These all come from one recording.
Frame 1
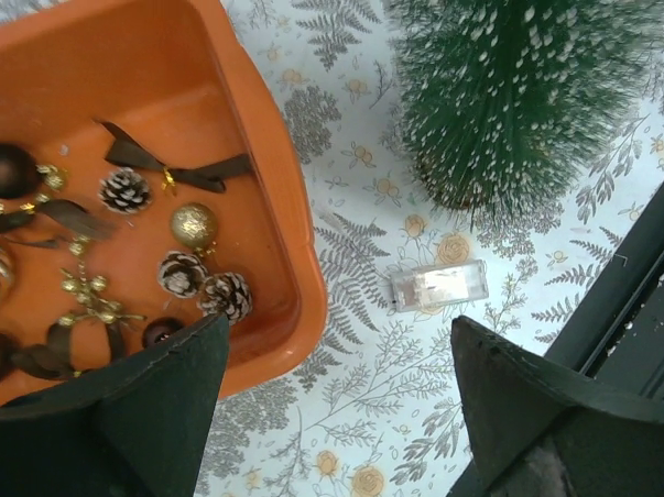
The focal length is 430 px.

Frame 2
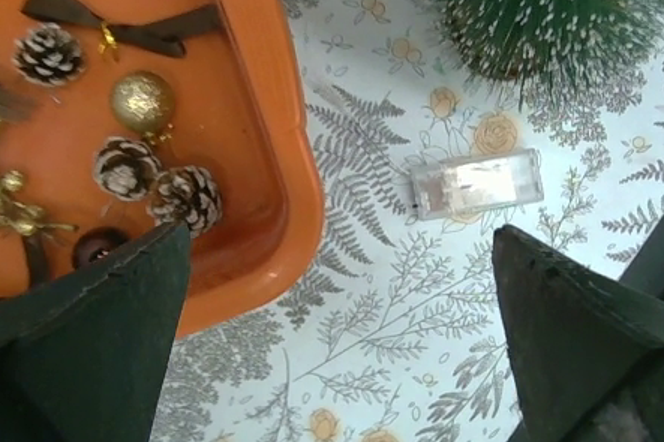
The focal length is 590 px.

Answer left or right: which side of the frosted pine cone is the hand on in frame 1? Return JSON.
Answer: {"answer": "right"}
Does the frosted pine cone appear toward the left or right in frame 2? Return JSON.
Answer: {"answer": "left"}
